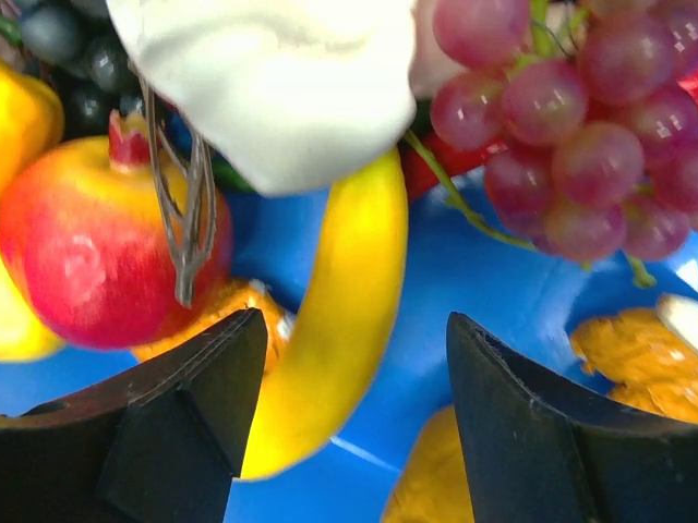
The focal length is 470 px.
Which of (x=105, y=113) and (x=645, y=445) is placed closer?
(x=645, y=445)

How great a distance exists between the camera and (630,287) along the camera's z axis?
166 mm

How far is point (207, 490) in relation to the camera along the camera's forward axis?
0.10 m

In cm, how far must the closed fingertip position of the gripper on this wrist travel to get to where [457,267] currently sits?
5.5

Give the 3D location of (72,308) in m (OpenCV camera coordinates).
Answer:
(-0.087, 0.015, 0.152)

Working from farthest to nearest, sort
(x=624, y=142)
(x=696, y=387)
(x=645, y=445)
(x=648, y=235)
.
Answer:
(x=696, y=387), (x=648, y=235), (x=624, y=142), (x=645, y=445)

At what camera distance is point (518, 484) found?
0.244 feet

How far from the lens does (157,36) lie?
0.314 feet

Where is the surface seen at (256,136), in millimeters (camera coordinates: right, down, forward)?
(-20, -28, 106)

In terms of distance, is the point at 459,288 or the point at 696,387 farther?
the point at 459,288

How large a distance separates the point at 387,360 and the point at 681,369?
10.6 cm

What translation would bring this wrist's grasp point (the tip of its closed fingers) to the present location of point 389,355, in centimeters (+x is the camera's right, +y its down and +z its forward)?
(1.6, 2.2, 5.2)

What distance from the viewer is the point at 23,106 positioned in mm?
153

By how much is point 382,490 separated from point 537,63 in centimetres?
18.0

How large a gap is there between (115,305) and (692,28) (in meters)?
0.17

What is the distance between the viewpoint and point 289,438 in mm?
166

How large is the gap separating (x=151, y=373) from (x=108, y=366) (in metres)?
0.16

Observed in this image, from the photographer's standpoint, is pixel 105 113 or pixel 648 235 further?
pixel 105 113

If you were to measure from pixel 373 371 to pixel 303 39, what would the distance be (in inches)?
4.05

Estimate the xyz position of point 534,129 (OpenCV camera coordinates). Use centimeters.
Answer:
(4.0, -2.9, 10.1)

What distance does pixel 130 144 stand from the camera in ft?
0.47

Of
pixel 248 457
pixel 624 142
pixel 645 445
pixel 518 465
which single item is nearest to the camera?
pixel 645 445

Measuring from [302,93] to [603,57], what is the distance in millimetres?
62

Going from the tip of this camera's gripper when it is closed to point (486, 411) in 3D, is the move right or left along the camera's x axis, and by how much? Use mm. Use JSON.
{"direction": "right", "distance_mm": 26}

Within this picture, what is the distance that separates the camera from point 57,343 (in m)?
0.21

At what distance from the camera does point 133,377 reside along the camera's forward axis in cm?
9.2

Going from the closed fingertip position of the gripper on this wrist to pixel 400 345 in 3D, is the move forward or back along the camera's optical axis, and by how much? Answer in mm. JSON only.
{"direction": "forward", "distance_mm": 48}
